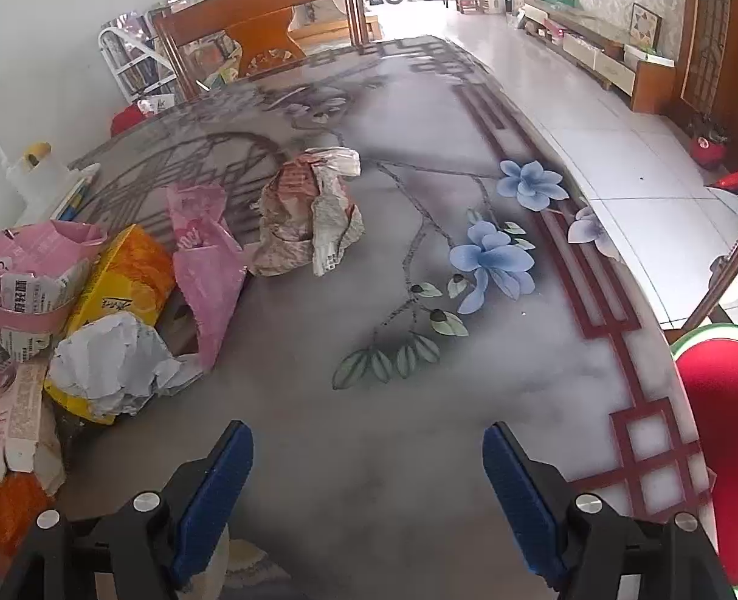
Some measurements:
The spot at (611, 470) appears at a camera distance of 0.137 m.
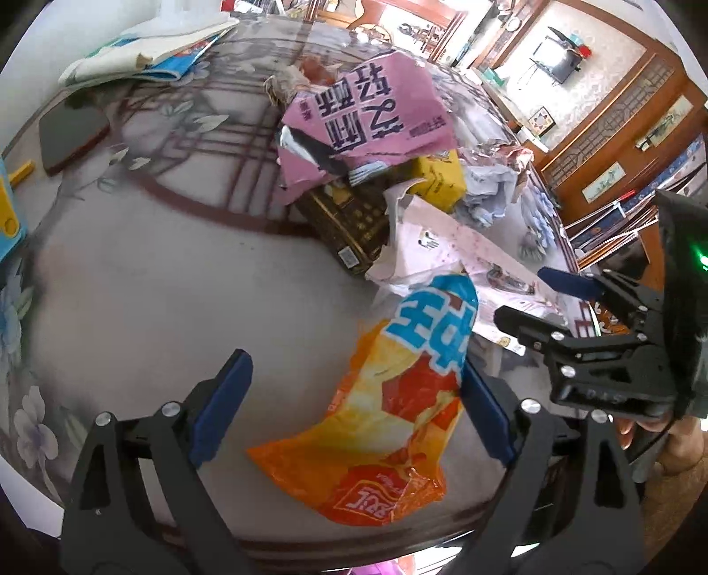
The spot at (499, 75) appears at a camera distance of 2.543 m.
